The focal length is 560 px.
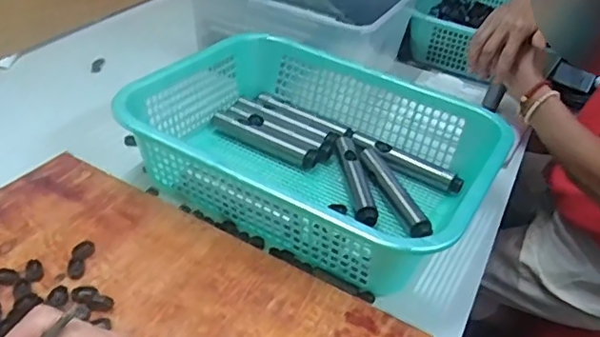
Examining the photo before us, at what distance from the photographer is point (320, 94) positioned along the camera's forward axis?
0.759 m

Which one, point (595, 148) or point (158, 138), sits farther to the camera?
point (595, 148)

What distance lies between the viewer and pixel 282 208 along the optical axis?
1.748ft

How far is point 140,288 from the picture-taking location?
1.661ft

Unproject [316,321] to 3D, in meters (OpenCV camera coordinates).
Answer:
(0.015, 0.136, 0.498)

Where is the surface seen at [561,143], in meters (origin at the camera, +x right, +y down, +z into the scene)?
(0.341, -0.033, 0.732)

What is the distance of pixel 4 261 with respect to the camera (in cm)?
51.9

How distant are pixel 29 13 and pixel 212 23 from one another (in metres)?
0.275

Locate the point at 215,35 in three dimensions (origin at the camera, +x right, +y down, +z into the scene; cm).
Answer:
(-12.9, -20.4, 86.0)

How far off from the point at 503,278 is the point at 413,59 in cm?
41.9

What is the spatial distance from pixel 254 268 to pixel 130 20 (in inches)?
21.15

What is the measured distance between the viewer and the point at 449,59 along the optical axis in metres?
0.994

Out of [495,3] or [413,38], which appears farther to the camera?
[495,3]

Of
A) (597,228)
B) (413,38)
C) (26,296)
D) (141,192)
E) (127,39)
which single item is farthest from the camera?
(413,38)

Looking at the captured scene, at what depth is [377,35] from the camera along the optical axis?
1.010 meters

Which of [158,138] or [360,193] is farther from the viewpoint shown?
[360,193]

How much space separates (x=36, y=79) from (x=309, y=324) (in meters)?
0.552

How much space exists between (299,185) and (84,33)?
453 mm

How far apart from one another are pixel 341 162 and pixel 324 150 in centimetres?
2.9

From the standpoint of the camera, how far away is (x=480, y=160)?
661 mm

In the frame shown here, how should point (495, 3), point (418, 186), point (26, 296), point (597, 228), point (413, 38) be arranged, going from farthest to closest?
point (495, 3), point (413, 38), point (597, 228), point (418, 186), point (26, 296)

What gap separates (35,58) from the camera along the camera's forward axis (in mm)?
829

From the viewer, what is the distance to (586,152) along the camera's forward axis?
0.707 metres
